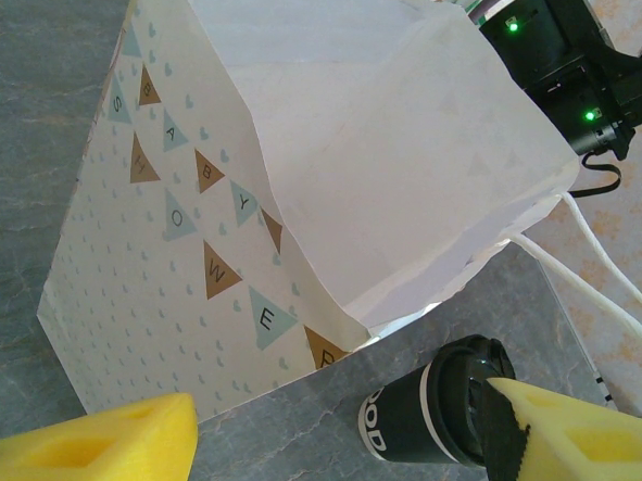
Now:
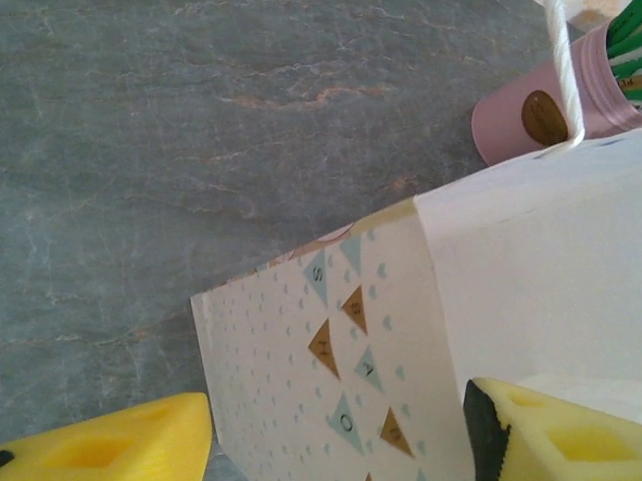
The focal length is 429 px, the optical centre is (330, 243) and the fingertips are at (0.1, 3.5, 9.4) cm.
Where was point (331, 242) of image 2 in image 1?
[116, 58]
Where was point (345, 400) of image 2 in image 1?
[170, 194]
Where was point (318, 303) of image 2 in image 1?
[125, 128]
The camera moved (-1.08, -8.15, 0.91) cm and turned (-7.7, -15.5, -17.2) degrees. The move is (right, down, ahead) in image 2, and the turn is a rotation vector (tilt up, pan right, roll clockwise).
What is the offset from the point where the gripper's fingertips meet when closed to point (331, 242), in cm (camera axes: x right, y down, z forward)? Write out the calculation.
In image 1: (116, 58)
Lens distortion: small
Without the rotation = (116, 58) rotated by (7.7, 15.5, 17.2) degrees = (305, -36)
Disparity in y = -36 - 242 = -278 px
Pixels from centre = -36 - 243 = -279 px
Depth = (focal length · move down - pixels from centre · move ahead) / disparity = (429 · (-8.15) - (-279) · 0.91) / (-278) = (-3496.35 - (-253.89)) / (-278) = -3242.46 / (-278) = 11.7 cm
Right of the camera = (x - centre x) · depth / focal length = (331 - 330) · 11.7 / 429 = 0.0 cm
Down from the camera = (y - centre y) · depth / focal length = (242 - 243) · 11.7 / 429 = 0.0 cm
From the fingertips = (right, down, depth) - fingertips = (0.0, 0.0, 11.7) - (0.1, 3.5, 9.4) = (-0.1, -3.5, 2.3) cm
Between the fingers? no
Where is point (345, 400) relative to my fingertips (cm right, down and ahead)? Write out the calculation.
In image 1: (170, 194)
Lens distortion: small
Without the rotation = (170, 194) rotated by (7.7, 15.5, 17.2) degrees = (318, 112)
Disparity in y = 112 - 400 = -288 px
Pixels from centre = 112 - 243 = -131 px
Depth = (focal length · move down - pixels from centre · move ahead) / disparity = (429 · (-8.15) - (-131) · 0.91) / (-288) = (-3496.35 - (-119.21)) / (-288) = -3377.14 / (-288) = 11.7 cm
Right of the camera = (x - centre x) · depth / focal length = (345 - 330) · 11.7 / 429 = 0.4 cm
Down from the camera = (y - centre y) · depth / focal length = (400 - 243) · 11.7 / 429 = 4.3 cm
From the fingertips = (right, down, depth) - fingertips = (0.4, 4.3, 11.7) - (0.1, 3.5, 9.4) = (0.3, 0.8, 2.3) cm
Between the fingers? no
